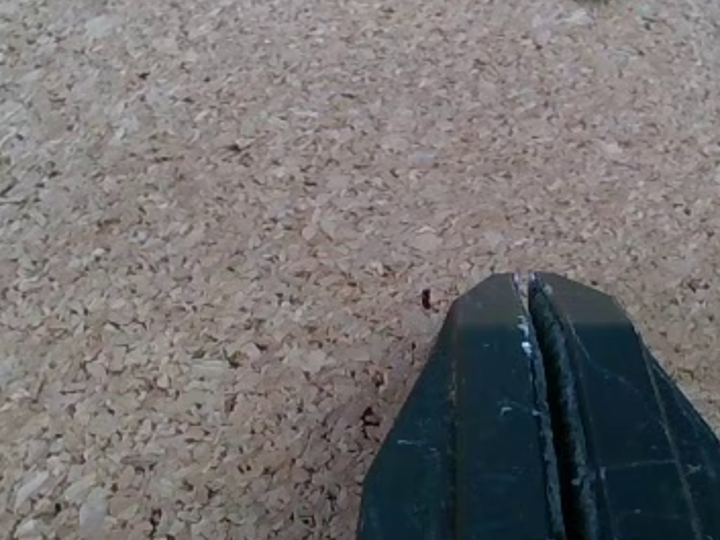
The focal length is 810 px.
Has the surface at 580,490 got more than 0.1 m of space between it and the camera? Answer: No.
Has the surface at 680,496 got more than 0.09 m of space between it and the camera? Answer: No.
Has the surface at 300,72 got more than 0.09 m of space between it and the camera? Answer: Yes.
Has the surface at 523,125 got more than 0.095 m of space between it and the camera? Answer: Yes.
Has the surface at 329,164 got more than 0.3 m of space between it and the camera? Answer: No.
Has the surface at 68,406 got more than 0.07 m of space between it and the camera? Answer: Yes.
